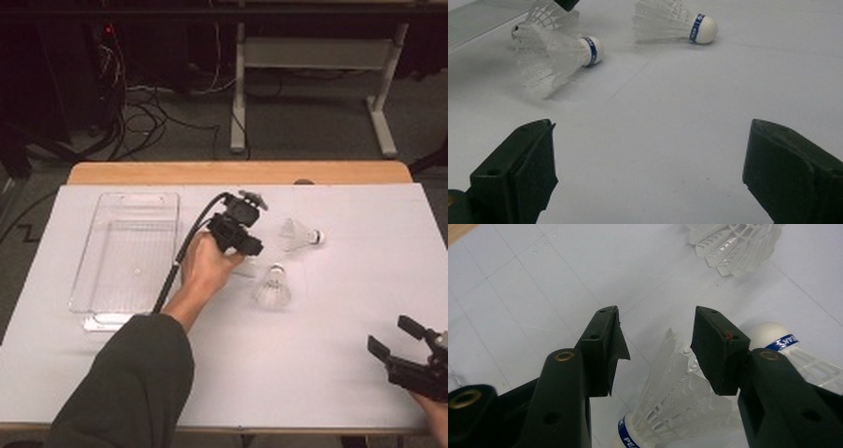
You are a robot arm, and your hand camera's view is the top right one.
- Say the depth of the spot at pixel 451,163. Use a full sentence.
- The depth of the spot at pixel 451,163 is 19.7 centimetres.
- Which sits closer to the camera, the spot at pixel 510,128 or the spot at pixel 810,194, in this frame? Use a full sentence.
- Of the spot at pixel 510,128 and the spot at pixel 810,194, the lower depth value goes to the spot at pixel 810,194.
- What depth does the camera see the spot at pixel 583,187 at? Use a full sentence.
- In this image, the depth of the spot at pixel 583,187 is roughly 17.4 centimetres.
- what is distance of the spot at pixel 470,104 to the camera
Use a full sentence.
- The camera is separated from the spot at pixel 470,104 by 25.7 centimetres.
